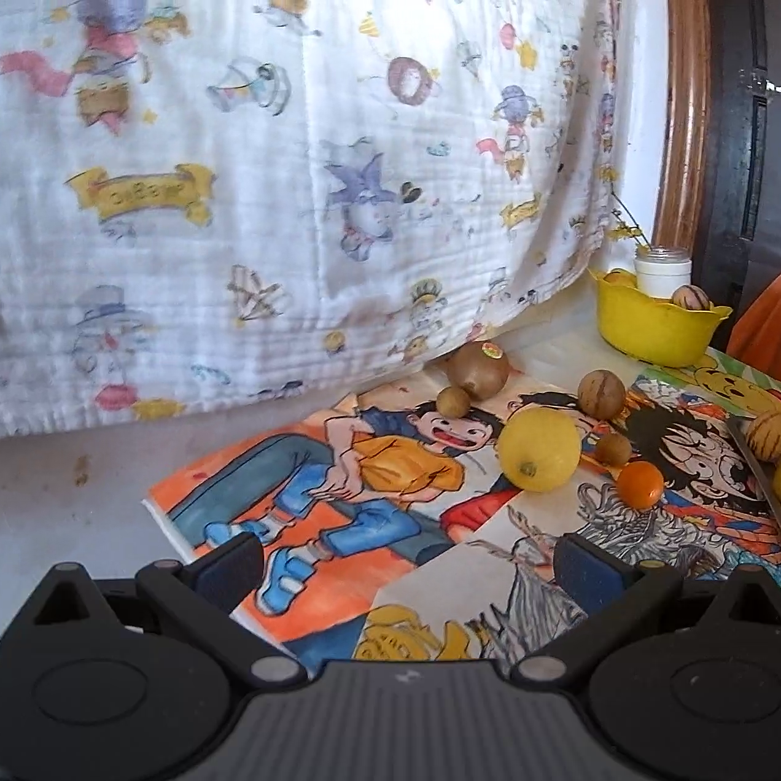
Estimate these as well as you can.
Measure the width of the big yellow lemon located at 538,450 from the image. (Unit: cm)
roughly 5.5 centimeters
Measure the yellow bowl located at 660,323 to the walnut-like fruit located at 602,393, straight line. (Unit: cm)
roughly 20.2 centimeters
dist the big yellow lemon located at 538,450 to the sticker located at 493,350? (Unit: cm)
roughly 15.0 centimeters
